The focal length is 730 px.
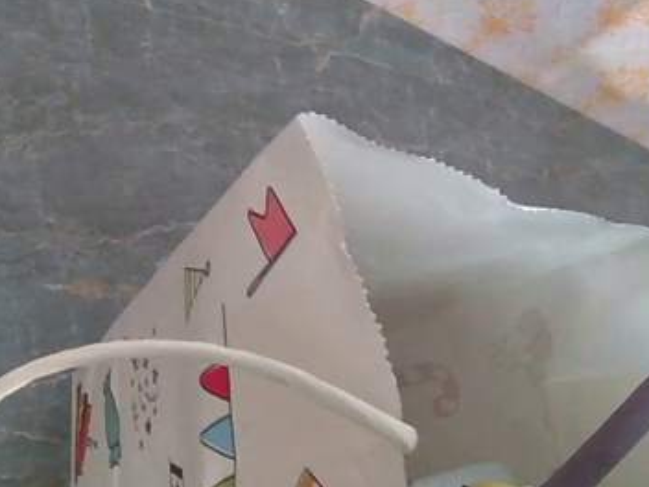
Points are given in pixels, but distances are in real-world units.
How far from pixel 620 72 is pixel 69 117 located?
504 millimetres

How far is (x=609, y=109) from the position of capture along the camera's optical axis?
72.6 centimetres

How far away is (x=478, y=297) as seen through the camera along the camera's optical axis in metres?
0.225

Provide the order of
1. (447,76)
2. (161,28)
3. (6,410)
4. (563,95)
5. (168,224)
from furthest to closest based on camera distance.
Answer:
(563,95) → (447,76) → (161,28) → (168,224) → (6,410)

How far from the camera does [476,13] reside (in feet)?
2.097

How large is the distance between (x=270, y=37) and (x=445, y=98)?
0.164 m

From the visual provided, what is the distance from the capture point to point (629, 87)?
705 millimetres

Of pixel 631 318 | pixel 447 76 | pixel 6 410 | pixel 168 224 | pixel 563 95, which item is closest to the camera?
pixel 631 318

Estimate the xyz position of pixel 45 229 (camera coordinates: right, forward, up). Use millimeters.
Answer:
(-154, 386, 8)

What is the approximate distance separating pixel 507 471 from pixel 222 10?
0.401 metres

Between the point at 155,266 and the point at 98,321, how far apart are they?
0.160 ft

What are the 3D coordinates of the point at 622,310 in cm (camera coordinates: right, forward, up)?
(7.7, 19.7, -1.8)

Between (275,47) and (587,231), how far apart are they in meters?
0.374

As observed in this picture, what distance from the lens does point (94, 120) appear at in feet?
1.400

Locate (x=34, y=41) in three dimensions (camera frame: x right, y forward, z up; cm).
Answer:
(-17.5, 42.2, 12.2)

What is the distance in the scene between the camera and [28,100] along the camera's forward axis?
0.407 meters

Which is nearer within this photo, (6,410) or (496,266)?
(496,266)

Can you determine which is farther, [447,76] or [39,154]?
[447,76]

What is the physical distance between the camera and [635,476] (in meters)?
0.193

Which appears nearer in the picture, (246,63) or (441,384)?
(441,384)

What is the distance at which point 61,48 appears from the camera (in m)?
0.431

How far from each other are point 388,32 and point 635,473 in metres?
0.474

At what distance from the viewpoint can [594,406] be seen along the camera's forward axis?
20.1 cm
